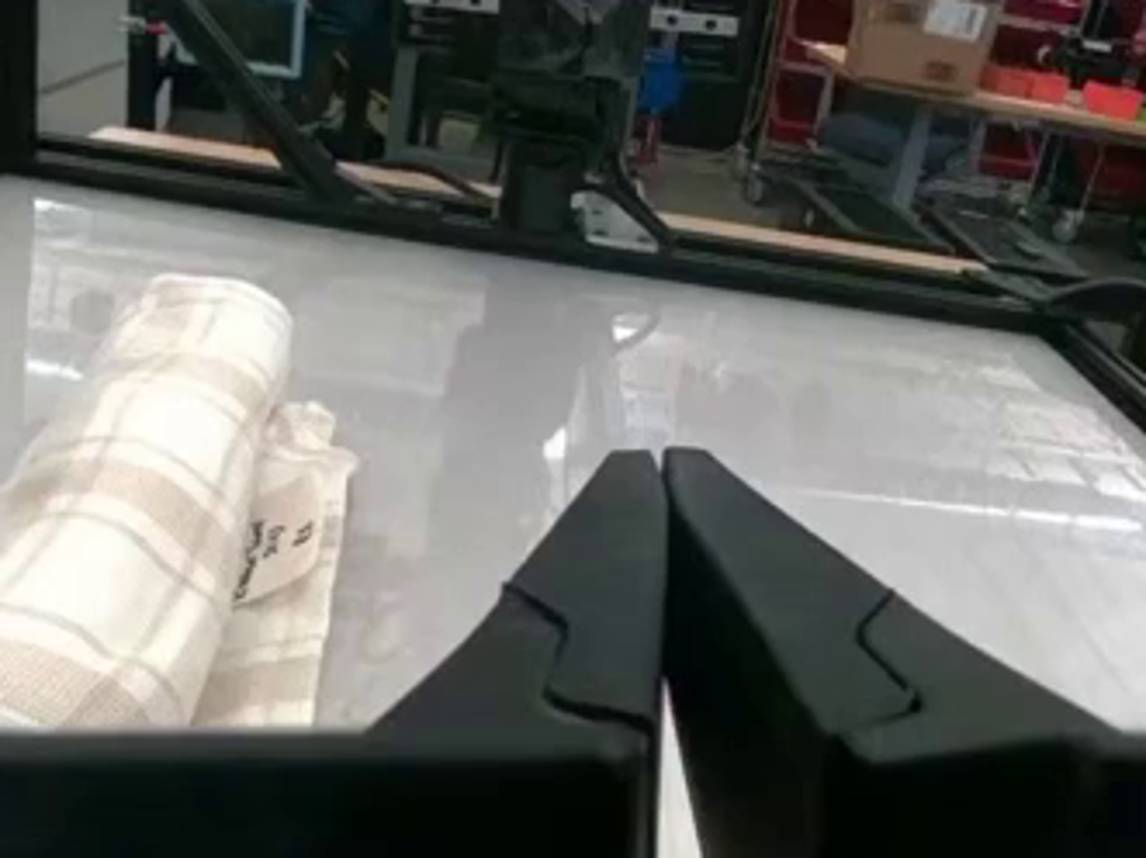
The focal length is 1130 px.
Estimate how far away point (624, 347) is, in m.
0.62
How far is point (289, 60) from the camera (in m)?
2.30
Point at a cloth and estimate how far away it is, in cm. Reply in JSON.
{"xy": [64, 638], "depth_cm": 24.5}
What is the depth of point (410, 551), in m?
0.41
